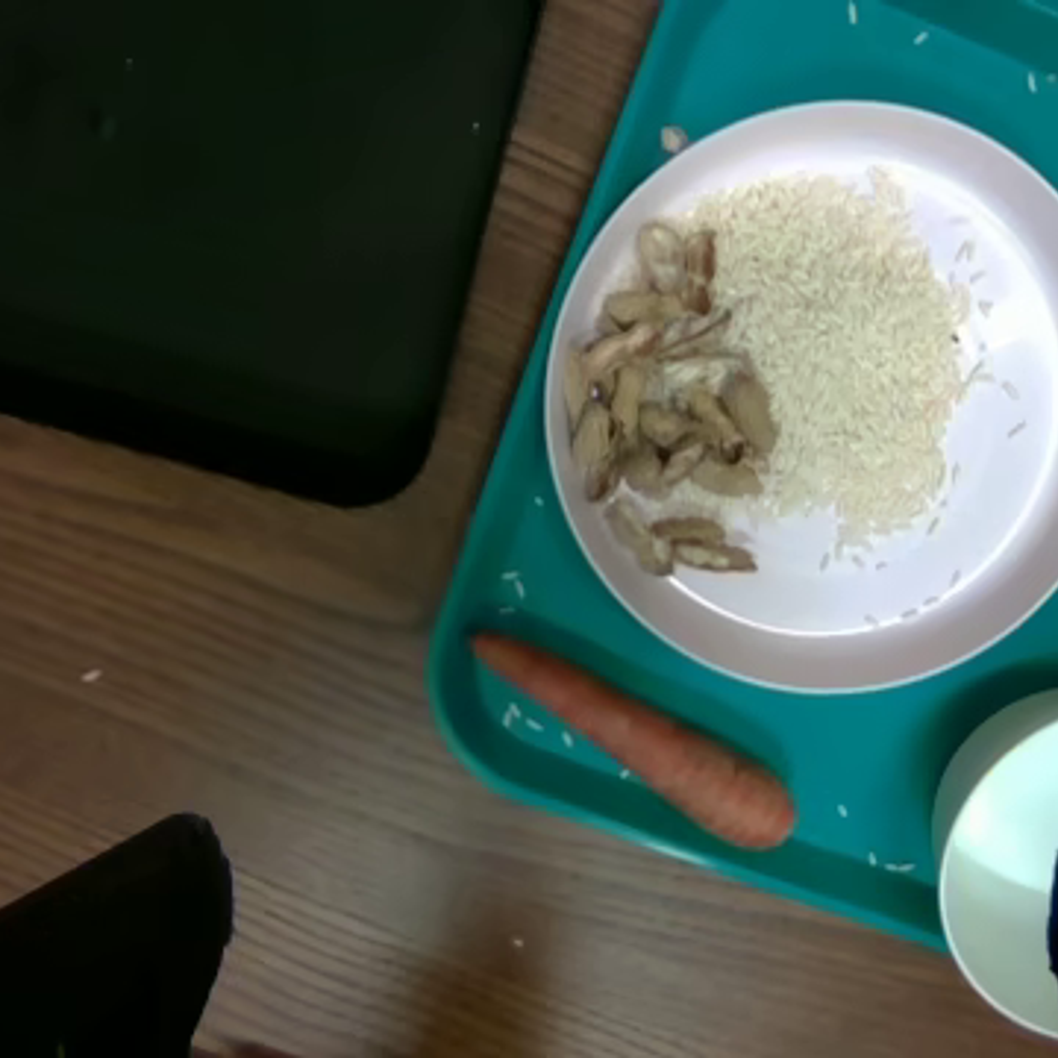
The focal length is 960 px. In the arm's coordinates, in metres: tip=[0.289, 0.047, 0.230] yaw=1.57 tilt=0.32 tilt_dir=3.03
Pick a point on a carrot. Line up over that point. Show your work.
Carrot: at (715, 783)
Spot straight below the gripper: (618, 536)
Gap right in the picture ≈ 0.032 m
Gap up in the picture ≈ -0.080 m
Picture right, in the arm's axes = (cos(yaw), sin(yaw)) = (cos(1.57), sin(1.57)) = (0.001, 1.000)
Picture up, in the arm's axes = (-sin(yaw), cos(yaw)) = (-1.000, 0.001)
Move = gap right × picture right + gap up × picture up = 0.032 × (0.001, 1.000) + (-0.080) × (-1.000, 0.001) = (0.080, 0.032) m
Goal = tip + move = (0.289, 0.047) + (0.080, 0.032) = (0.369, 0.079) m
Length of the move = √(0.080² + 0.032²) = 0.086 m
Lined up to begin with (within 0.02 m)? 0.086 ≥ 0.02, so no
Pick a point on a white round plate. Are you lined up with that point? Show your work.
White round plate: at (859, 627)
Spot straight below the gripper: (618, 536)
Gap right in the picture ≈ 0.083 m
Gap up in the picture ≈ -0.032 m
Picture right, in the arm's axes = (cos(yaw), sin(yaw)) = (cos(1.57), sin(1.57)) = (0.001, 1.000)
Picture up, in the arm's axes = (-sin(yaw), cos(yaw)) = (-1.000, 0.001)
Move = gap right × picture right + gap up × picture up = 0.083 × (0.001, 1.000) + (-0.032) × (-1.000, 0.001) = (0.032, 0.083) m
Goal = tip + move = (0.289, 0.047) + (0.032, 0.083) = (0.321, 0.130) m
Length of the move = √(0.032² + 0.083²) = 0.089 m
Lined up (within 0.02 m)? 0.089 ≥ 0.02, so no
